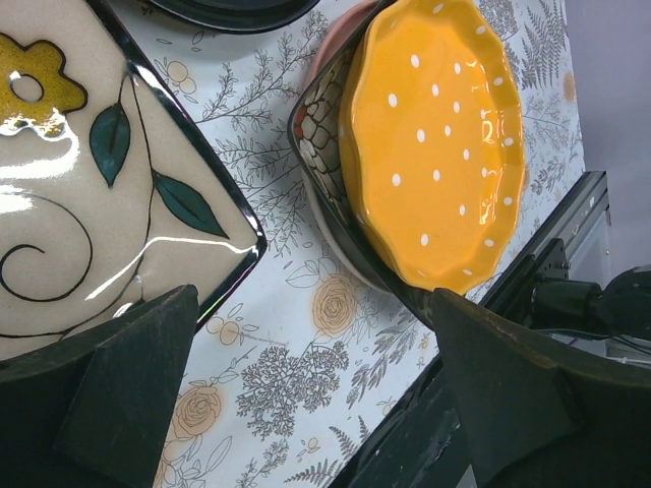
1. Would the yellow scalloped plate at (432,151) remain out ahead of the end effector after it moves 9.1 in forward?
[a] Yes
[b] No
[b]
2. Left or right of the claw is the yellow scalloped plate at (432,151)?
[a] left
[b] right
[b]
